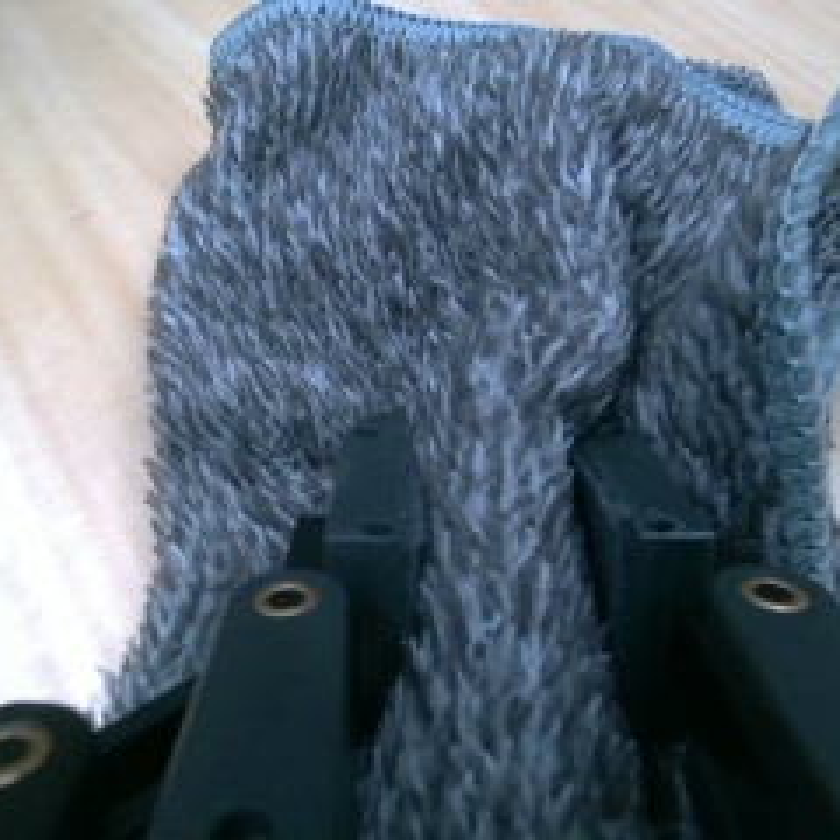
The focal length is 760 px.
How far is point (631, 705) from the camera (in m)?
0.073
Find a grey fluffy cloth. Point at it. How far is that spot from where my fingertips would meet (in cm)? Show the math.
Where the fingertips would meet: at (479, 464), depth ≈ 11.2 cm
Grey fluffy cloth: at (519, 236), depth ≈ 10.3 cm
Forward = object depth - fingertip depth = 10.3 - 11.2 = -0.9 cm
Right of the fingertips ≈ 0.5 cm
Down from the fingertips ≈ -3.1 cm
Straight-line distance = √(forward² + right² + down²) = √((-0.9)² + 0.5² + (-3.1)²) = 3.3 cm
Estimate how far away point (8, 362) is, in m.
0.131
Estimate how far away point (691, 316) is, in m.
0.092
